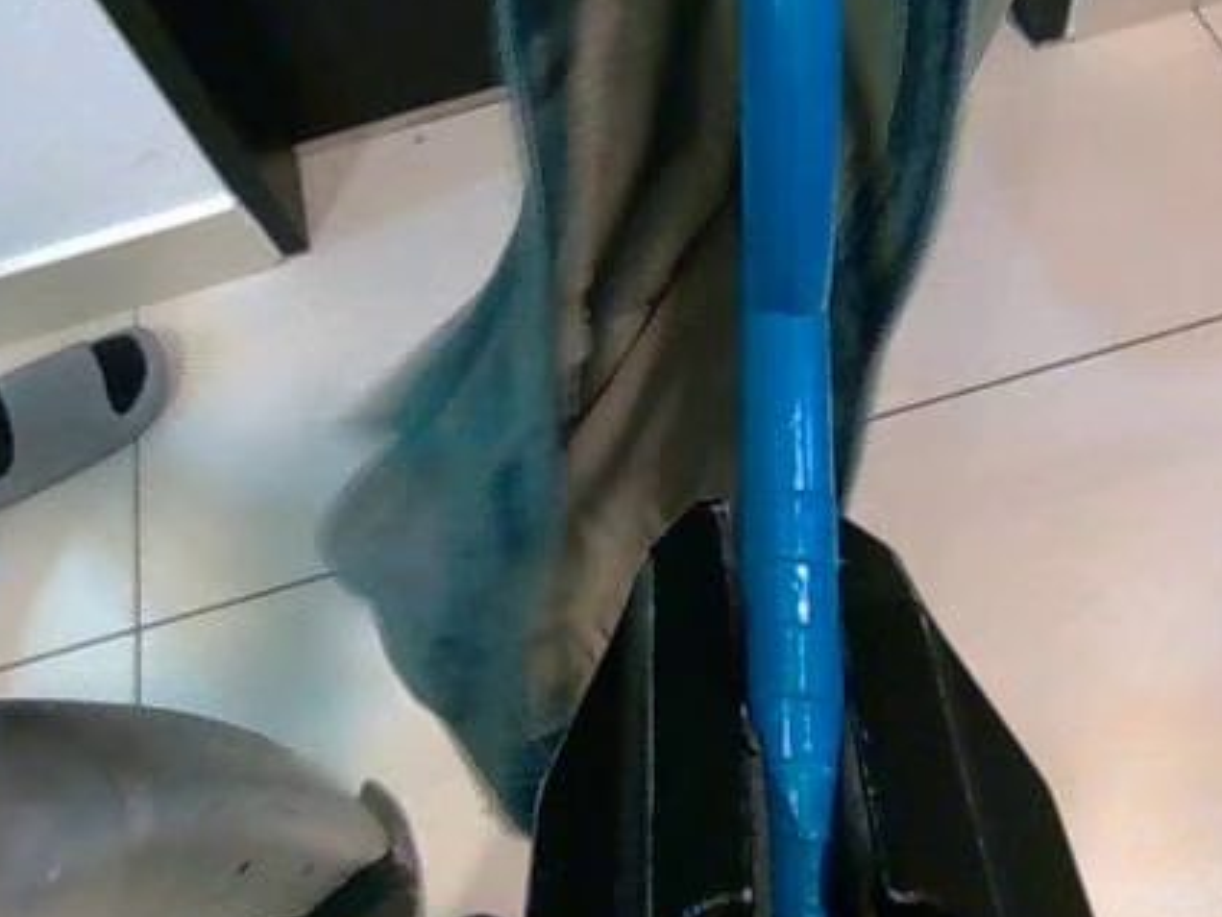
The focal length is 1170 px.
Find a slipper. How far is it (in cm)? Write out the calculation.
Pixel: (41, 425)
Edges: (8, 376), (53, 482)
Size in the image = √((53 - 8)² + (482 - 376)²) = 115 px
Actual size ≈ 10.1 cm
Depth = focal length · actual size / size in the image = 1170 · 10.1 / 115 = 102.8 cm
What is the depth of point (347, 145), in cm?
116.3
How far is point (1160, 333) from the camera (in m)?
0.956
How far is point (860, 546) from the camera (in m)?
0.091
